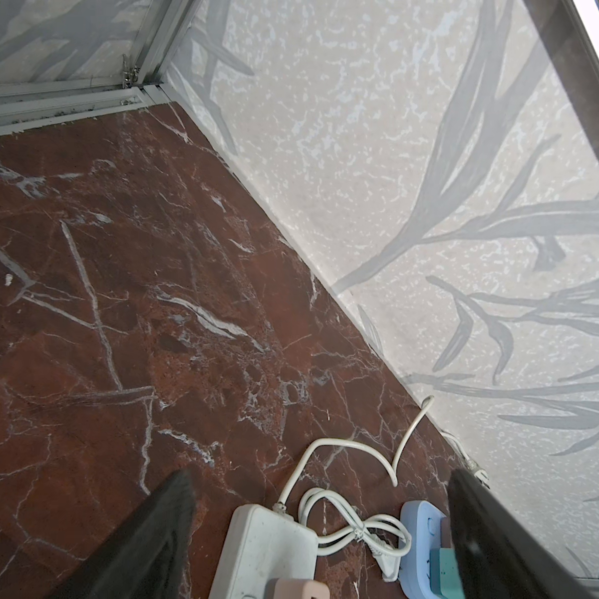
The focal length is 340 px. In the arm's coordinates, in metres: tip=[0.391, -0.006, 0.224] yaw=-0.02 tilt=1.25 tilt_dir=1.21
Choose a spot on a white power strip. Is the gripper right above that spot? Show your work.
White power strip: pixel (270, 547)
Spot straight below the gripper: (76, 536)
Gap right in the image ≈ 0.129 m
Gap up in the image ≈ -0.004 m
Image right, in the arm's axes = (cos(yaw), sin(yaw)) = (cos(-0.02), sin(-0.02)) = (1.000, -0.020)
Image up, in the arm's axes = (-sin(yaw), cos(yaw)) = (0.020, 1.000)
Move = gap right × image right + gap up × image up = 0.129 × (1.000, -0.020) + (-0.004) × (0.020, 1.000) = (0.129, -0.007) m
Target = tip + move = (0.391, -0.006) + (0.129, -0.007) = (0.520, -0.013) m
Distance to move = √(0.129² + (-0.007)²) = 0.129 m
Lined up (within 0.02 m)? 0.129 ≥ 0.02, so no
